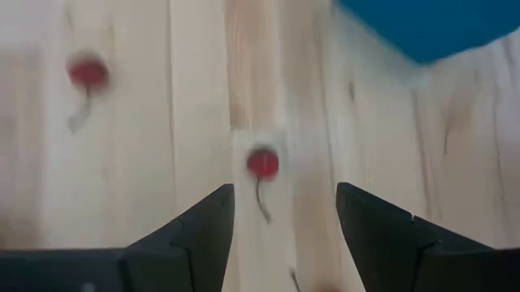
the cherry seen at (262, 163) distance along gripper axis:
8cm
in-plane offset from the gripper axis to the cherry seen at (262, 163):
Left 1cm, then down 2cm
